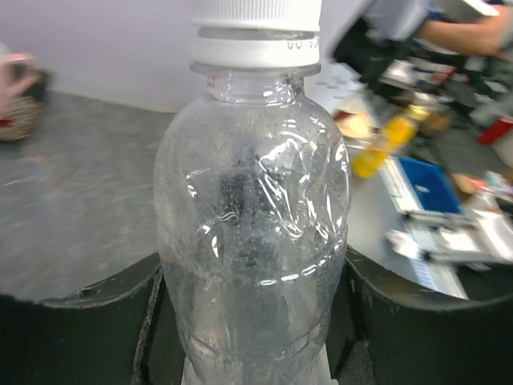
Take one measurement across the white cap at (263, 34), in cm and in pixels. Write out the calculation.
Actual size ≈ 2.4 cm
Edge pixels: (200, 34), (313, 34)
Size in the image = 313 - 200 = 113 px
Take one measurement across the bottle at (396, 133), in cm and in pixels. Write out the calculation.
Actual size ≈ 22.4 cm
Edge pixels: (356, 174), (422, 107)
Size in the image = √((422 - 356)² + (174 - 107)²) = 94 px
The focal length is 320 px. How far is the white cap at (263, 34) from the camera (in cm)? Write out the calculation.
Distance from the camera = focal length · actual size / size in the image = 320 · 2.4 / 113 = 6.8 cm
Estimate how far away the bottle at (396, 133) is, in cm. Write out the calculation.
Distance from the camera = focal length · actual size / size in the image = 320 · 22.4 / 94 = 76.3 cm
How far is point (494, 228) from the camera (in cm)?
85.9
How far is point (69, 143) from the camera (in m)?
0.557
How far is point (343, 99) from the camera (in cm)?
47.9
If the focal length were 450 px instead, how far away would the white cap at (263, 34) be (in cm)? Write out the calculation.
Distance from the camera = focal length · actual size / size in the image = 450 · 2.4 / 113 = 9.6 cm
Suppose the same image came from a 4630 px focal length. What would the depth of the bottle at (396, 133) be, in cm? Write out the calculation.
Distance from the camera = focal length · actual size / size in the image = 4630 · 22.4 / 94 = 1103.3 cm
